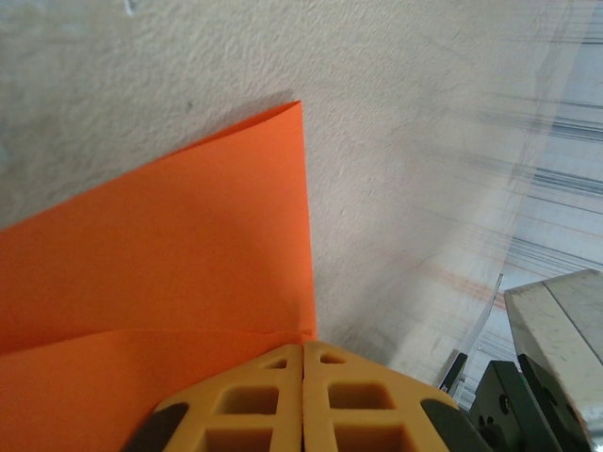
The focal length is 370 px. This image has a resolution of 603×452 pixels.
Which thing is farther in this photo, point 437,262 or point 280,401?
point 437,262

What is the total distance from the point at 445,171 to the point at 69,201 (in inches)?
5.81

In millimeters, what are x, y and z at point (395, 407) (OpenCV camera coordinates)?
(17, 31, 62)

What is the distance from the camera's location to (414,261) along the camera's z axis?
0.16 m

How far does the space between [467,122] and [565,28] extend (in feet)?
0.74

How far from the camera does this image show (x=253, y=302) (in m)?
0.08

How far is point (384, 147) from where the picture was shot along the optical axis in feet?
0.34

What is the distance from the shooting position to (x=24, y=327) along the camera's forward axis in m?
0.04

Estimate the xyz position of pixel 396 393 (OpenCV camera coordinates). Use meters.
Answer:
(0.018, 0.031, 0.066)

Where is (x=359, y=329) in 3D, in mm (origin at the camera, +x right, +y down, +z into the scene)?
(23, 39, 136)

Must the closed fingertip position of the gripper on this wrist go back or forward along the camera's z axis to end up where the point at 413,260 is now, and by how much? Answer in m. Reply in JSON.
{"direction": "forward", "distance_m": 0.068}

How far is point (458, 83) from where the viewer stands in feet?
0.44

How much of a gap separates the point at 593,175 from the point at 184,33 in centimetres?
61.8

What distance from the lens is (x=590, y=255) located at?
532 mm

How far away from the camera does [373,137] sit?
3.78 inches

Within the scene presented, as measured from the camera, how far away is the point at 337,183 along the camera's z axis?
8.9 cm

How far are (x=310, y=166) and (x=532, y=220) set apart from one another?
60.4cm

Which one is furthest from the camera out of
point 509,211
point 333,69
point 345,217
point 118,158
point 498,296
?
point 498,296

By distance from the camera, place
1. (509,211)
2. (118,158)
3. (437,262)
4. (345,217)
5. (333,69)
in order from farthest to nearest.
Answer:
(509,211) → (437,262) → (345,217) → (333,69) → (118,158)

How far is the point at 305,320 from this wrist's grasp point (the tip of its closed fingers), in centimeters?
1.0

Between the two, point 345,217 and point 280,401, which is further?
point 345,217

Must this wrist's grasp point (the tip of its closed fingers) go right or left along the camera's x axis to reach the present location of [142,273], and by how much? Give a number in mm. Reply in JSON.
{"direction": "left", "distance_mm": 23}

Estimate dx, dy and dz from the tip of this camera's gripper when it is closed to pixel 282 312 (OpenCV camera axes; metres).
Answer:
(-0.004, -0.014, -0.009)

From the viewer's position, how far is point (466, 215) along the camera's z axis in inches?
8.83

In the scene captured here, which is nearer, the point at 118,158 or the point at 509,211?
the point at 118,158

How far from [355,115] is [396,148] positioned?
0.03 metres

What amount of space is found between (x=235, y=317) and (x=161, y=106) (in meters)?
0.04
